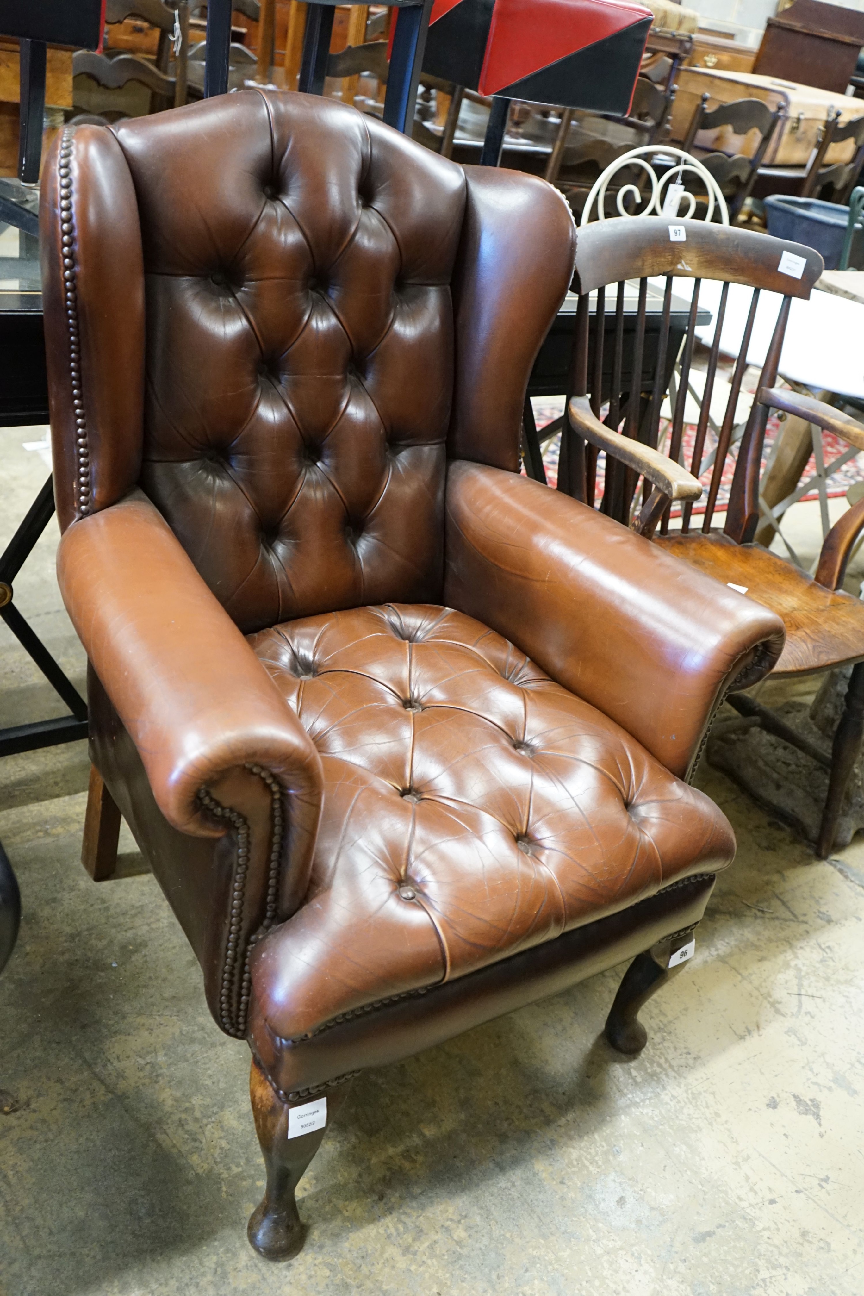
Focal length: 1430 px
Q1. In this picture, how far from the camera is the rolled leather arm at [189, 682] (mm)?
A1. 1406 millimeters

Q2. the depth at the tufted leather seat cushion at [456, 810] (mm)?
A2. 1646 millimeters

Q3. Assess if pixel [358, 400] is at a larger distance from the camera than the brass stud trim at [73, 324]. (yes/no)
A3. Yes

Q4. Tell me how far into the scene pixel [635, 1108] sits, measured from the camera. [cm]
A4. 192 centimeters

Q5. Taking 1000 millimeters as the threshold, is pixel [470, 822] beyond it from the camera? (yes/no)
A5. Yes

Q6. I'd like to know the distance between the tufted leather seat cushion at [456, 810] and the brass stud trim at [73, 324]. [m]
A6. 0.71 meters

